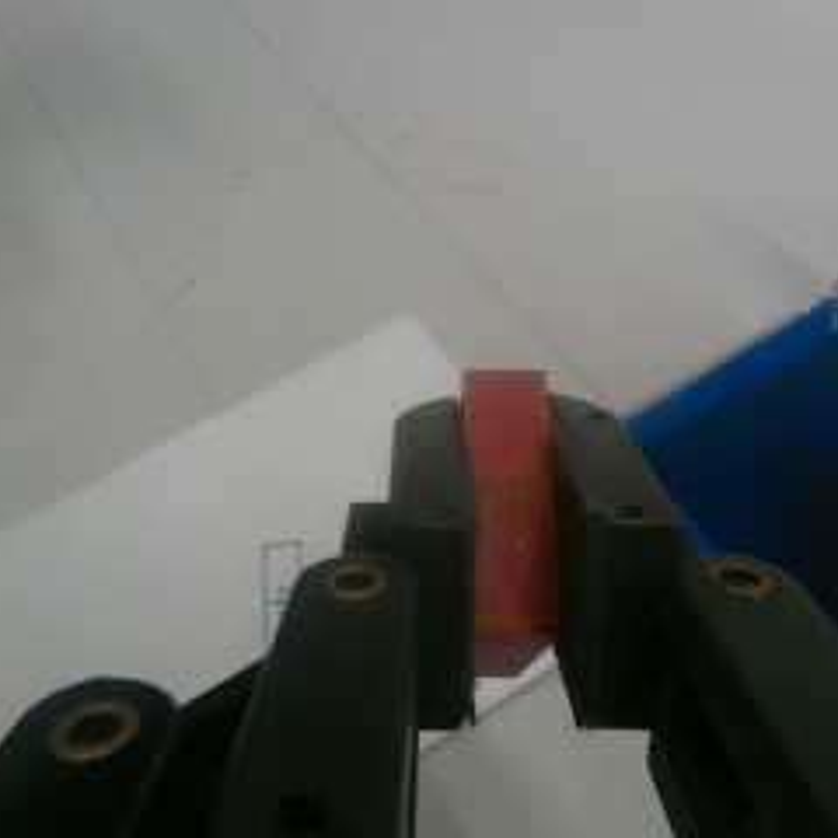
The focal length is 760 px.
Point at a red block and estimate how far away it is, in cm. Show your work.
Position in the image: (508, 424)
Edge pixels: (504, 370), (518, 673)
Apparent size = √((518 − 504)² + (673 − 370)²) = 303 px
True size ≈ 4.1 cm
Depth = focal length × true size ÷ apparent size = 760 × 4.1 ÷ 303 = 10.3 cm
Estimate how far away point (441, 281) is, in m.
0.239
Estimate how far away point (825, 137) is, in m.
0.259
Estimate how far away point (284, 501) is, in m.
0.200
